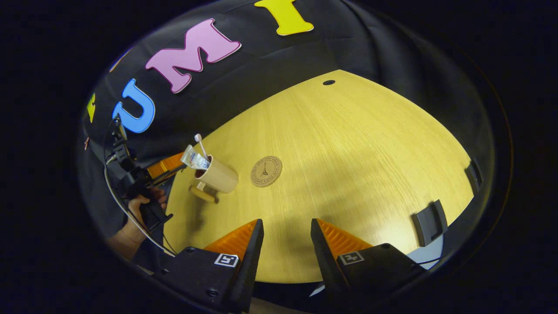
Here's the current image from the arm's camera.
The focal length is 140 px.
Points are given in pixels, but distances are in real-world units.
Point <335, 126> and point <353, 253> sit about 31.3 centimetres from each other.
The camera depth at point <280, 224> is 24.1 centimetres.
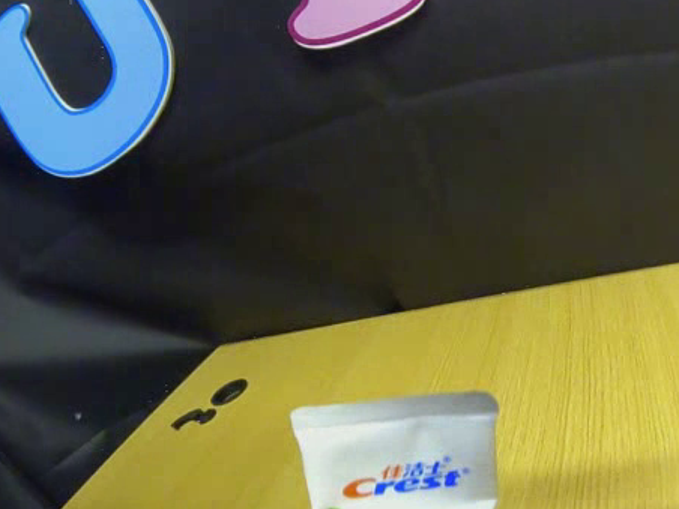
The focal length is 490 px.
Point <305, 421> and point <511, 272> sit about 41.0 centimetres from each other.
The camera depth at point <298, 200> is 48.8 centimetres.
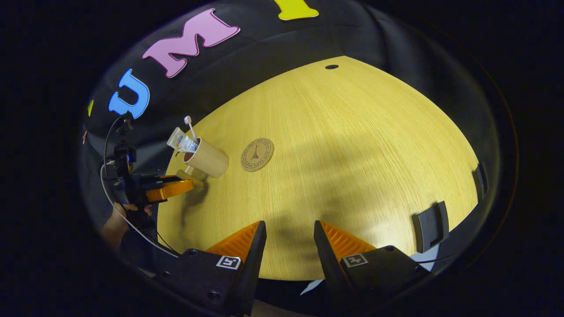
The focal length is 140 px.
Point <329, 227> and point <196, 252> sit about 12.0 centimetres from each other.
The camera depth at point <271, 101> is 42.8 centimetres.
